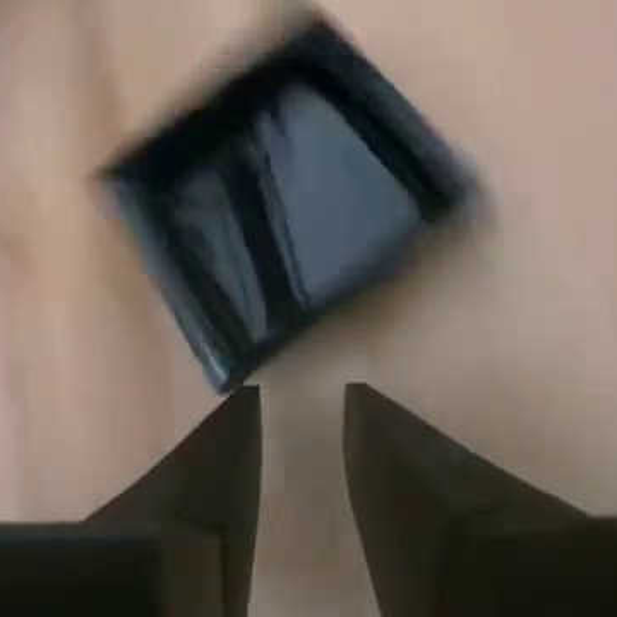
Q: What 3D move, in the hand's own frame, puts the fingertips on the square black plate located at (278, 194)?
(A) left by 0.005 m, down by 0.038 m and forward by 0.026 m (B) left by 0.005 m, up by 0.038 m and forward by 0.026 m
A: B
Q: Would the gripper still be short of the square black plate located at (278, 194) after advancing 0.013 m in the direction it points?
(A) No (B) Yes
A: B
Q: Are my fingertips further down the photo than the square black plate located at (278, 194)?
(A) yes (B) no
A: A
